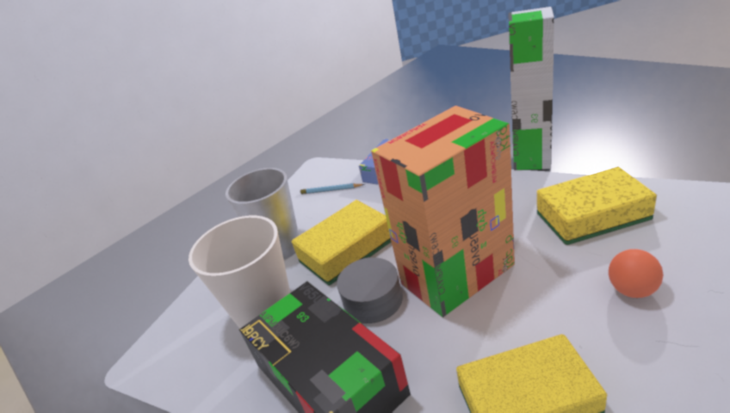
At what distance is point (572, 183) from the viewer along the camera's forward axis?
0.537 m

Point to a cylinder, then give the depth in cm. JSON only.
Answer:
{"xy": [370, 290], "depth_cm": 47.1}

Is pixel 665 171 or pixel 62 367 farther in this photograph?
pixel 665 171

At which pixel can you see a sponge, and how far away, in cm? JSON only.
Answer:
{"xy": [595, 205], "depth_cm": 50.1}

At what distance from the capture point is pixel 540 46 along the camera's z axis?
0.538m

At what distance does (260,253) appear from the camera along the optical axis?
51.6 cm

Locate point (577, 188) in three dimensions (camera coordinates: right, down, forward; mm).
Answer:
(228, -20, 530)

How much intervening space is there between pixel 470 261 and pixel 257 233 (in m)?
0.214

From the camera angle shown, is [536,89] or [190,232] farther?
[190,232]

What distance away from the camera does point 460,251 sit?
0.441 metres

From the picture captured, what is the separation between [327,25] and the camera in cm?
101.9

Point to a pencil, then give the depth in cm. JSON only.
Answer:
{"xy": [330, 188], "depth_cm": 68.4}

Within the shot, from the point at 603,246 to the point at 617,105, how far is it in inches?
12.55

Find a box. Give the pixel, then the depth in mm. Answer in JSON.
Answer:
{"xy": [531, 87], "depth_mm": 567}

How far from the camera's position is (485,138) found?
401 millimetres

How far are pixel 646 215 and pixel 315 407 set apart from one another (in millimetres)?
386

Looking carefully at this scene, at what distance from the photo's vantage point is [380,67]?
1.164m

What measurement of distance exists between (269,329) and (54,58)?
0.545 meters

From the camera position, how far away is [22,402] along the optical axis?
1.479 m

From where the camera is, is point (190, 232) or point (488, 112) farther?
point (488, 112)

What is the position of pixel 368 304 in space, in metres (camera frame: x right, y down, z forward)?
(0.003, 0.092, 0.462)
